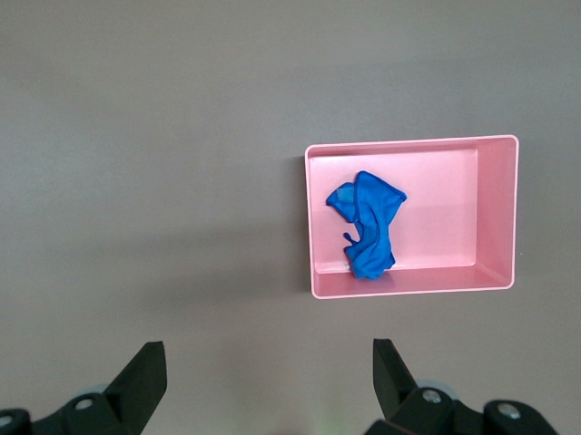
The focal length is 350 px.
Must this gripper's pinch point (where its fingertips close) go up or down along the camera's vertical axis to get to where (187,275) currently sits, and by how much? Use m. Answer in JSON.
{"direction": "down", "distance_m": 0.046}

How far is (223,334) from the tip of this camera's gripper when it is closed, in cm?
54.9

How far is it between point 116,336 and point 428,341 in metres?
0.603

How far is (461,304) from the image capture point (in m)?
0.658

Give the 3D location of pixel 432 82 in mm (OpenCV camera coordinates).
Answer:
(242, -236, 604)

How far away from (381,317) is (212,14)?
2.034ft

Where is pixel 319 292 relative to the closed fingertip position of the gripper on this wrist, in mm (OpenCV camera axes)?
(54, 62, 419)

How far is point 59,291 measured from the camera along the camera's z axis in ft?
2.185

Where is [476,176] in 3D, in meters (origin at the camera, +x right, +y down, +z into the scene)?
(0.327, -0.076, 0.623)

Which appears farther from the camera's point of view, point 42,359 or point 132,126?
point 42,359

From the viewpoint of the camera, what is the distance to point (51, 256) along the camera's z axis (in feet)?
2.154

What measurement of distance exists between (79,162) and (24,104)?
0.447 feet

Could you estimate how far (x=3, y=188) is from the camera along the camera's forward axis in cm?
64.0

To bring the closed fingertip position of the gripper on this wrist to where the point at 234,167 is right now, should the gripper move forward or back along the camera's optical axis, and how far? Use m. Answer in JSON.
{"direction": "forward", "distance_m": 0.465}

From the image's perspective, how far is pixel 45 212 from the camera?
0.645 meters

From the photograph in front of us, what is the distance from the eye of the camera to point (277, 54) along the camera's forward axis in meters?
0.601

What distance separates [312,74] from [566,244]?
0.554 m

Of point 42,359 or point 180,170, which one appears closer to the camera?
point 180,170

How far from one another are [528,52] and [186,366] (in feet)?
2.768

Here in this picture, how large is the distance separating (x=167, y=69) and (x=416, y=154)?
0.460 meters

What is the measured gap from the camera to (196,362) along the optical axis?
68.2 cm

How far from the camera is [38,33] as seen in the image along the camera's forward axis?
60.2 centimetres

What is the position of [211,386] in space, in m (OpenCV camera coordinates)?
(-0.159, 0.331, 0.689)

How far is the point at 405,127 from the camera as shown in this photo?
61.5 cm

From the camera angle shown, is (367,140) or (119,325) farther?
(119,325)
